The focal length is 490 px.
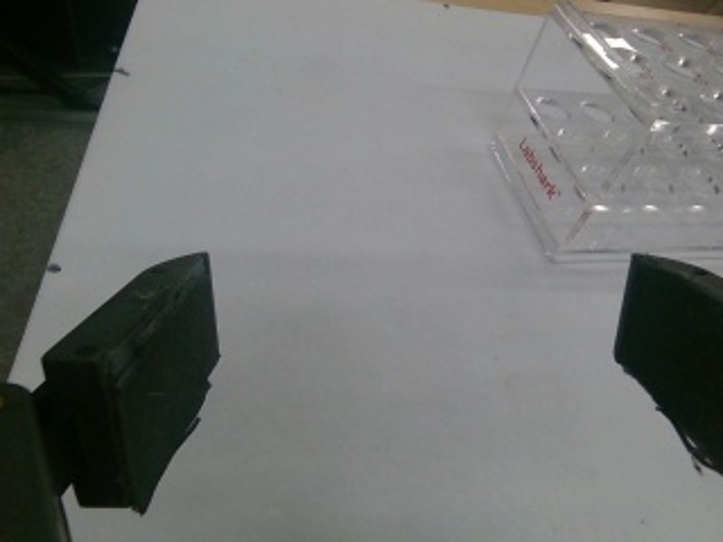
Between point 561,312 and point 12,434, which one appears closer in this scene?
point 12,434

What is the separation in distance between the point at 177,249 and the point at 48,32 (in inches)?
49.70

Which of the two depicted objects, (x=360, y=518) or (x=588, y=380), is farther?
(x=588, y=380)

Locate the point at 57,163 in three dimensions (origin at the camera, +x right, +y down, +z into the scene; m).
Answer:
(-0.661, -0.234, 1.066)

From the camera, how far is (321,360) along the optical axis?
6.41 inches

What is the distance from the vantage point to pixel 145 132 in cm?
22.2

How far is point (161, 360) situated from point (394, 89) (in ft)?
0.777

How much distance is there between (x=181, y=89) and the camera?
0.244 m

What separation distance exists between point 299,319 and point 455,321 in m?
0.057

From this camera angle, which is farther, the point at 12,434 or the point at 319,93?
the point at 319,93

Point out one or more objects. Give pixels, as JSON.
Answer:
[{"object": "clear plastic rack", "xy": [678, 145]}]

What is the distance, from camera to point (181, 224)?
190 mm

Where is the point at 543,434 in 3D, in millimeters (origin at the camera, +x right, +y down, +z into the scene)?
(59, 53, 159)

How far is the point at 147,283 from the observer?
8.2cm

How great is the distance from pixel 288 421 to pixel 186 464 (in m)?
0.030

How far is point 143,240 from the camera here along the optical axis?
18.2 centimetres

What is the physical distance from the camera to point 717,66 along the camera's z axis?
0.196 metres

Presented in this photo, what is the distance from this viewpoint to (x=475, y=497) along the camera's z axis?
0.469 feet
